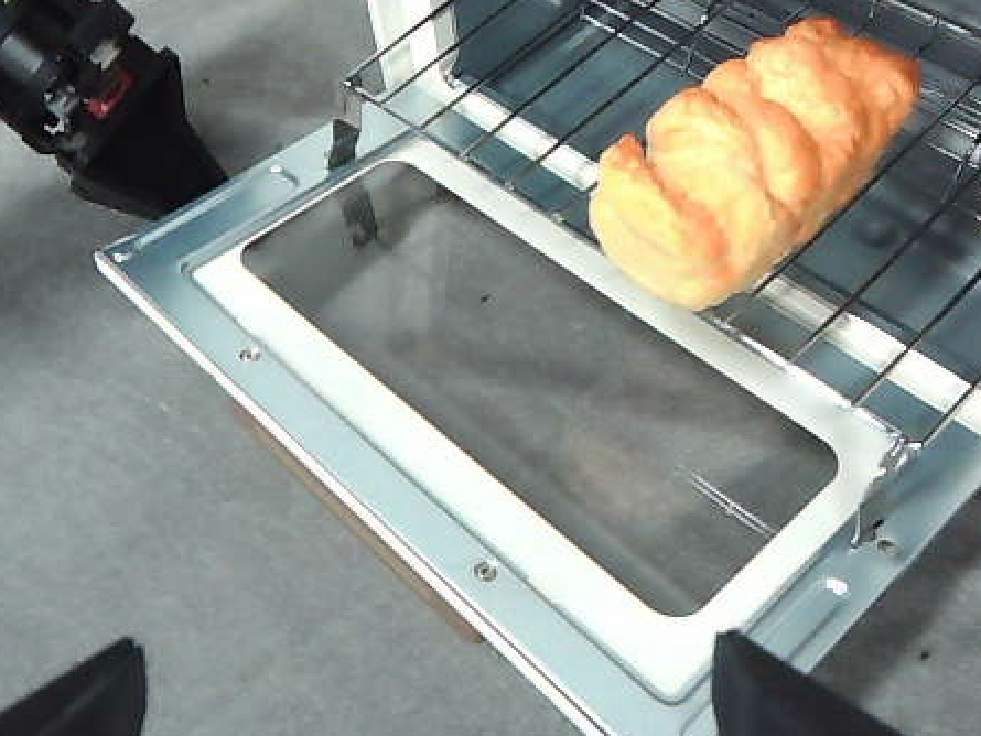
if the fingers only open to 40 millimetres, is the bread at [766, 146] too wide for them?
A: Yes
B: No
Answer: A
Across the image, toward the oven at [618, 474], which way does the bread at [766, 146] need to go? Left or right?
A: right
B: left
Answer: B
To reach the bread at [766, 146], which vertical direction in the picture must the oven at [618, 474] travel?
A: up
B: down
Answer: A
